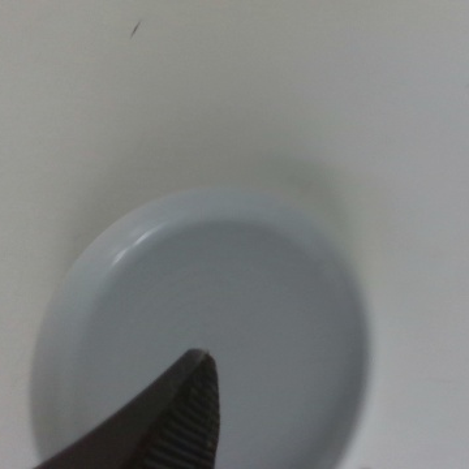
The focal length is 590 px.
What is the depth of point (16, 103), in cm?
39.3
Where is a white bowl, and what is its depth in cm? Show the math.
Location: (213, 274)
Edges: (47, 317), (364, 338)
Size in the image = √((364 − 47)² + (338 − 317)²) = 318 px
True size ≈ 18.1 cm
Distance from the camera = focal length × true size ÷ size in the image = 590 × 18.1 ÷ 318 = 33.6 cm
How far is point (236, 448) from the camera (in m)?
0.30
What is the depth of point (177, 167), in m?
0.35
